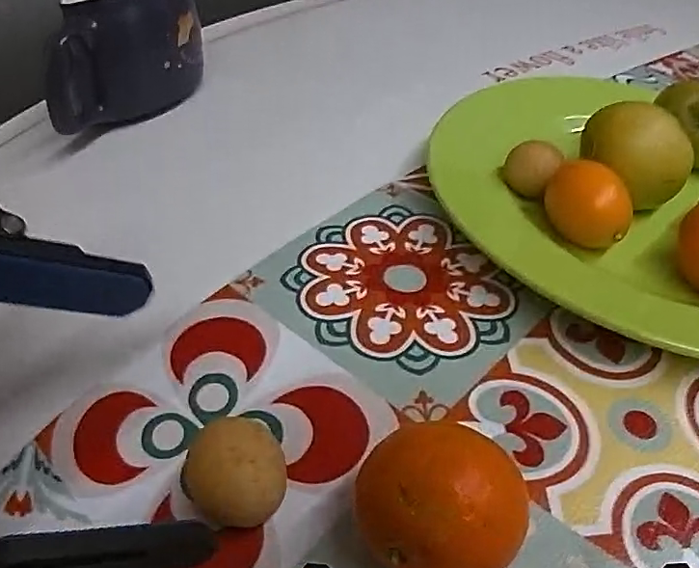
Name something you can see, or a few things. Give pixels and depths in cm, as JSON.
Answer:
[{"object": "large orange", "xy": [442, 504], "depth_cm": 11.4}, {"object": "dark blue mug", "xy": [126, 44], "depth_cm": 30.7}]

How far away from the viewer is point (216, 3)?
512 mm

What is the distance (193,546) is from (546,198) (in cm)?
17.7

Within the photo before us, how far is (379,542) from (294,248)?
0.455ft

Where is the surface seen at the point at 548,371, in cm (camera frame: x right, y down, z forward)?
(6.5, 2.8, 18.5)

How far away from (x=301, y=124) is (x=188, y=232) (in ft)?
0.331

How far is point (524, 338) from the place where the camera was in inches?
7.71

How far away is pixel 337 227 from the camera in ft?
0.813

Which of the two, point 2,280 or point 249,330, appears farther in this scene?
point 249,330

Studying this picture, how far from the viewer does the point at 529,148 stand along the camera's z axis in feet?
0.778

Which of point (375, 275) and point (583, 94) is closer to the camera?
point (375, 275)

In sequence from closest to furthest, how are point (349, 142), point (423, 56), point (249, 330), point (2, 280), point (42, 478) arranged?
1. point (2, 280)
2. point (42, 478)
3. point (249, 330)
4. point (349, 142)
5. point (423, 56)

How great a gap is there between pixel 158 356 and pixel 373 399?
7.9 centimetres

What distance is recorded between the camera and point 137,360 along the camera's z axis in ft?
0.661

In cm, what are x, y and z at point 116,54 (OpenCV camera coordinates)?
(-13.9, -13.6, 30.8)

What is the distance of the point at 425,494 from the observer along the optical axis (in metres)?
0.116

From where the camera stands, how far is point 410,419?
174mm

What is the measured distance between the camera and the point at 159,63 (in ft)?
1.063
